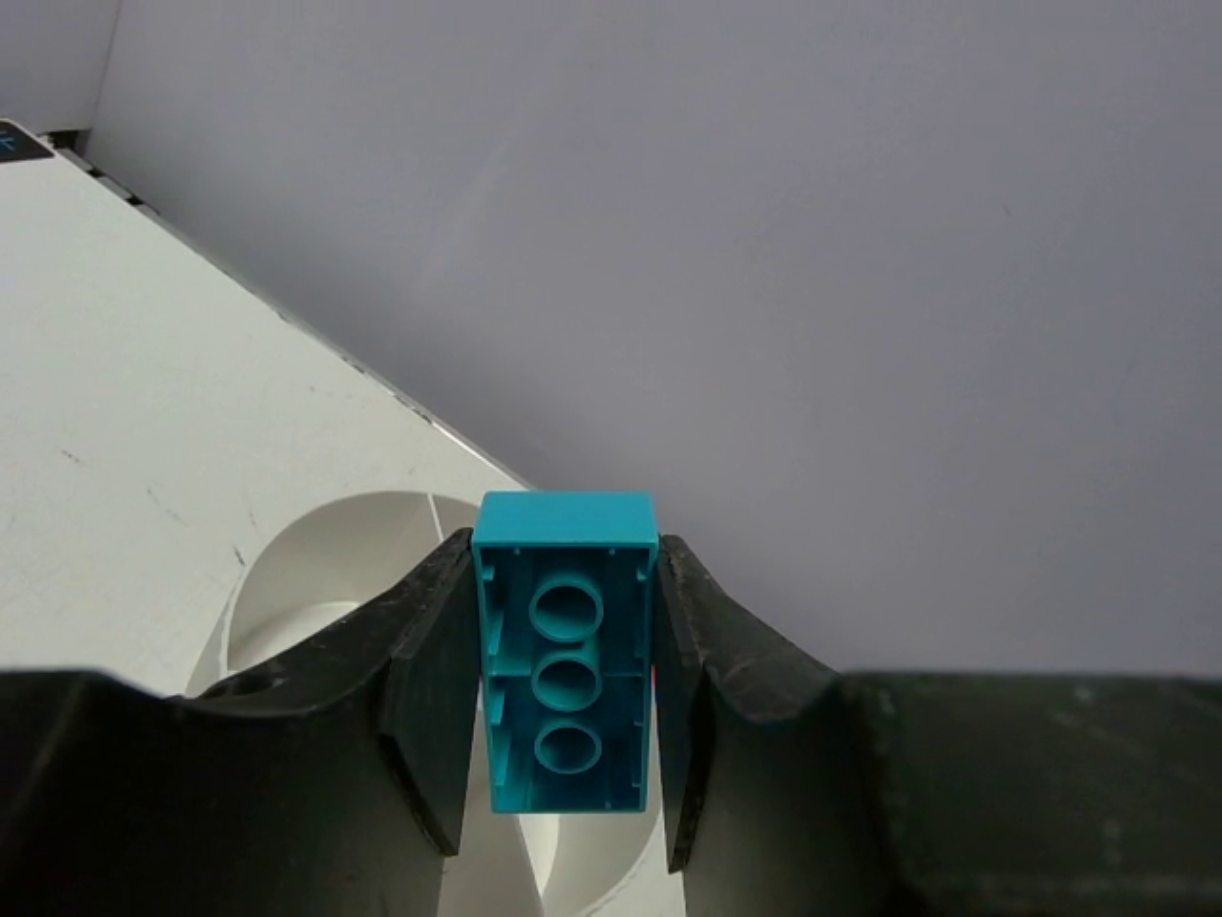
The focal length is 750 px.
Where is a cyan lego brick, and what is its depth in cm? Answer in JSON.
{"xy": [564, 574], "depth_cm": 13.2}
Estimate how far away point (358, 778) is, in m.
0.07
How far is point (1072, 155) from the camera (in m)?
0.38
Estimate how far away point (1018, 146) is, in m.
0.38
